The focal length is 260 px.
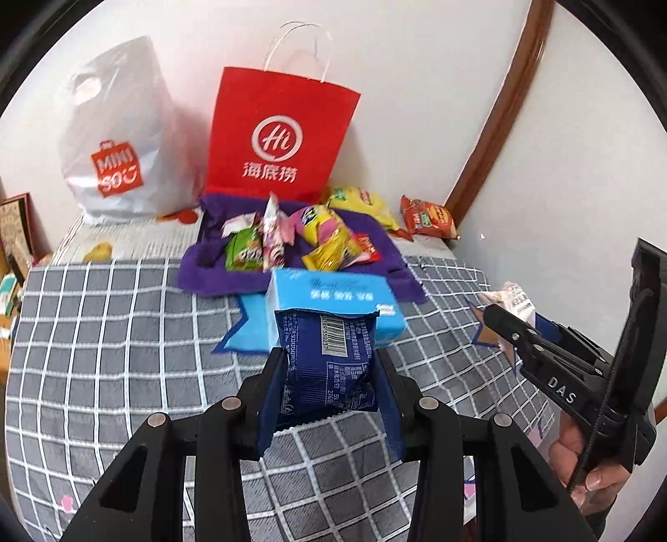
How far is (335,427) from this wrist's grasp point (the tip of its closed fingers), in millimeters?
154

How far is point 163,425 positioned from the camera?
6.1 cm

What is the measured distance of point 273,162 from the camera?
40.1 centimetres

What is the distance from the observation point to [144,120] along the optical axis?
9.01 inches

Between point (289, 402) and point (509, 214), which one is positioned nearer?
point (289, 402)

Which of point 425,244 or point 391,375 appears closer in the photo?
point 391,375

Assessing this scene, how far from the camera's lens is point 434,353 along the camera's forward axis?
0.36m

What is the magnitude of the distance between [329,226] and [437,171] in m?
0.46

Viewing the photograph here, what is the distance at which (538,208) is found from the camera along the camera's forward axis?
0.47 meters

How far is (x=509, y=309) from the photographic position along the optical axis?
164 mm

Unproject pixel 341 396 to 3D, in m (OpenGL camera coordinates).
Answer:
(0.006, -0.048, -0.108)

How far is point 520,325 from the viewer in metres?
0.14

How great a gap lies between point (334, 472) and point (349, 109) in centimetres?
49.8

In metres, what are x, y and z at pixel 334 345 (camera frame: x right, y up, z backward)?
(0.003, -0.026, -0.117)

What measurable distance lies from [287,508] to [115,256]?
39.7 centimetres

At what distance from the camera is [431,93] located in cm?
45.3

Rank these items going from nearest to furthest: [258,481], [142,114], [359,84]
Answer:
1. [258,481]
2. [142,114]
3. [359,84]

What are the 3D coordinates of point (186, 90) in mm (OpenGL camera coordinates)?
(-272, 381, -322)

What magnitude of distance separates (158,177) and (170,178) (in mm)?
24

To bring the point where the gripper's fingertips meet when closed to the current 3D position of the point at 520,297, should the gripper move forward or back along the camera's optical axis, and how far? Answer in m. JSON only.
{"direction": "forward", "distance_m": 0.038}

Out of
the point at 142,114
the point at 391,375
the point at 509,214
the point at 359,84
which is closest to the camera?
the point at 391,375

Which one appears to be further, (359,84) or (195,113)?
(359,84)

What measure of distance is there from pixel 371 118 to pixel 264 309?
48.2 cm

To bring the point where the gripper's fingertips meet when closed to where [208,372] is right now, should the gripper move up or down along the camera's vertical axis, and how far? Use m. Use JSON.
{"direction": "down", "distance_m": 0.052}

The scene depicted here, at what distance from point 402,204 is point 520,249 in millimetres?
352

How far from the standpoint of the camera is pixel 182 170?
0.35 meters

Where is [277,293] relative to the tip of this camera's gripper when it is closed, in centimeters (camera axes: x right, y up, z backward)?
(-5.5, 3.0, -14.0)
